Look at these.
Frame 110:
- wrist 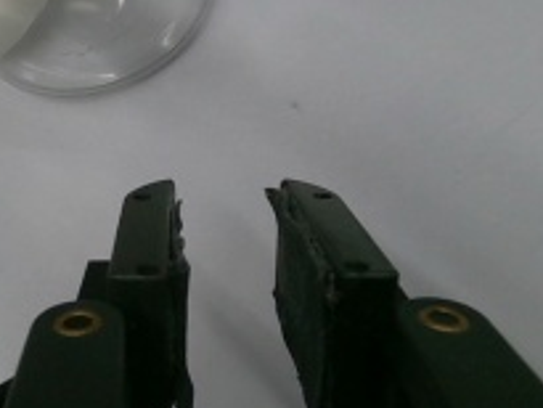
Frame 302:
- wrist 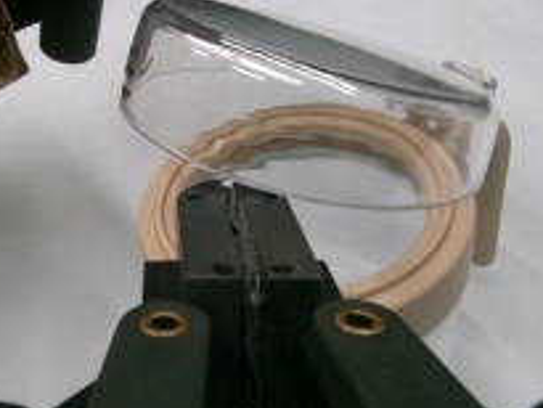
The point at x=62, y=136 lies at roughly 336 millimetres from the camera.
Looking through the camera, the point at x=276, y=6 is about 430 millimetres away.
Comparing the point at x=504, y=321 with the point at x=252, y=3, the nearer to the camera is the point at x=504, y=321.
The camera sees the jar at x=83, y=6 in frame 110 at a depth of 171 millimetres.
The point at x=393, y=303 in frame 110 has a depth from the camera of 76 millimetres.
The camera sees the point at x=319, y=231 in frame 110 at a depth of 87 millimetres.
